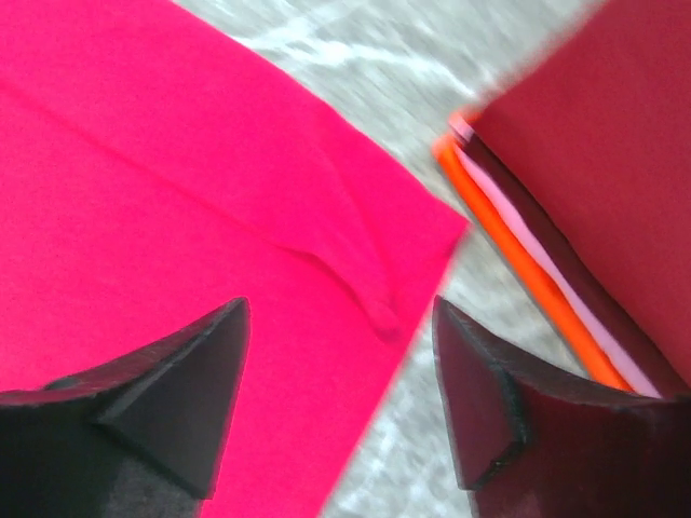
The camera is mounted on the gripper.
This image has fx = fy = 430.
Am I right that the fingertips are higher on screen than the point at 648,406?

yes

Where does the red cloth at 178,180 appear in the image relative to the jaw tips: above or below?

above

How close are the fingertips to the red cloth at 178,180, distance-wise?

6.5 inches

